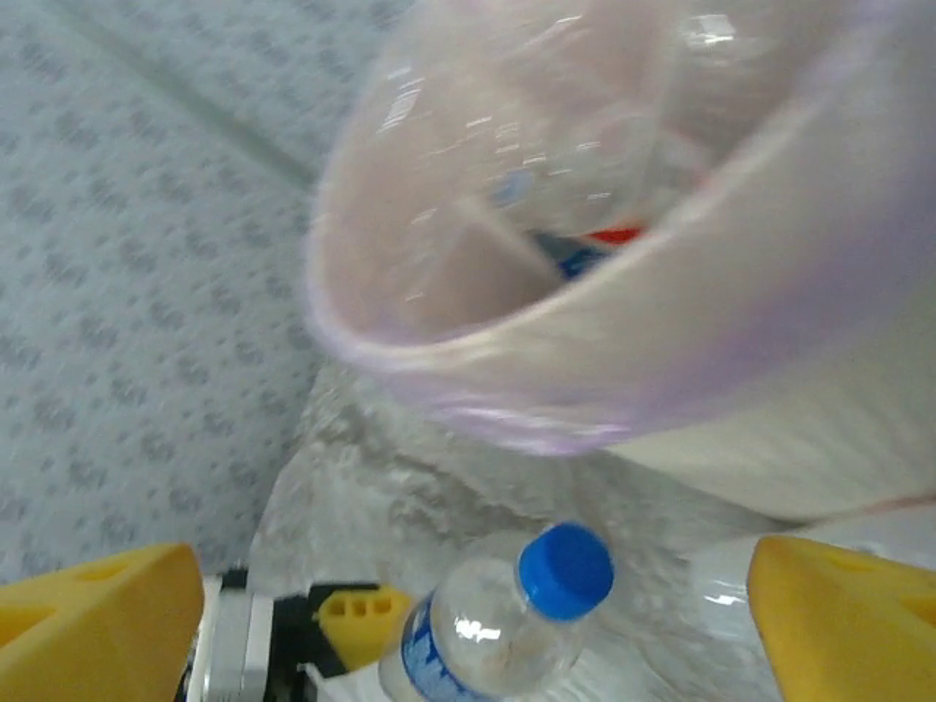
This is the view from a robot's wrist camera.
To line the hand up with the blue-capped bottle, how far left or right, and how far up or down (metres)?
Right: 0.01 m; down: 0.12 m
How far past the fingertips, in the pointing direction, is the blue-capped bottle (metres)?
0.08 m
